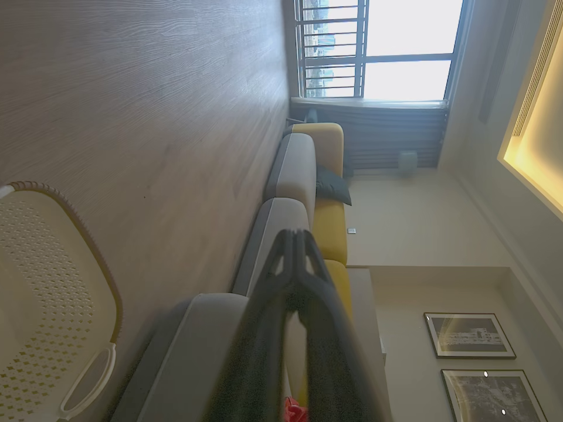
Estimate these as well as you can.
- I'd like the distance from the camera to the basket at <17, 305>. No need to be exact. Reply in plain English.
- It's about 47 centimetres away.
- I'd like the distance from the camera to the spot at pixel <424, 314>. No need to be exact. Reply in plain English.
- It's about 255 centimetres away.
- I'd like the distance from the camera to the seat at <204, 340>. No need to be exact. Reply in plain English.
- It's about 72 centimetres away.
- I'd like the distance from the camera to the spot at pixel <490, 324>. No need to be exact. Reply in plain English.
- It's about 244 centimetres away.
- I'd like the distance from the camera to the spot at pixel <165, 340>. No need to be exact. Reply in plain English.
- It's about 74 centimetres away.
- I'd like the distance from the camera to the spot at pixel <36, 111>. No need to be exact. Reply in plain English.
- It's about 51 centimetres away.
